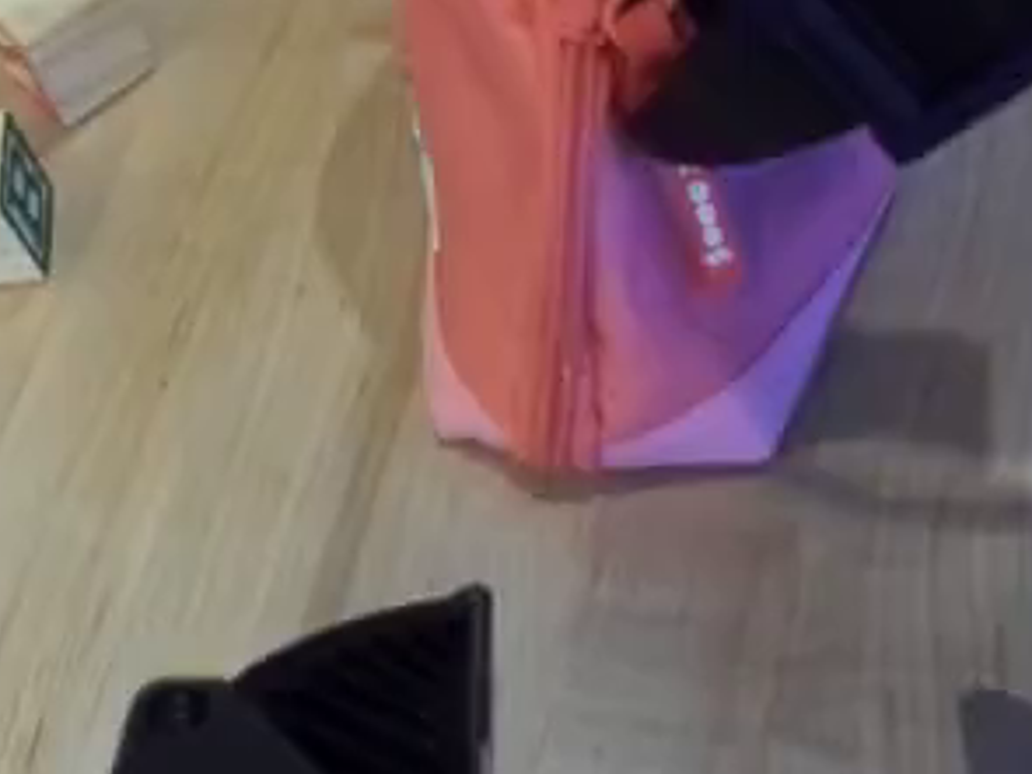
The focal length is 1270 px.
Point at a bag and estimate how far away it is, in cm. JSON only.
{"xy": [638, 278], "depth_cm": 23.1}
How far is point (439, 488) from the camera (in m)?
0.282
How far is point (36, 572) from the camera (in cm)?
28.1
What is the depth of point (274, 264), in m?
0.311
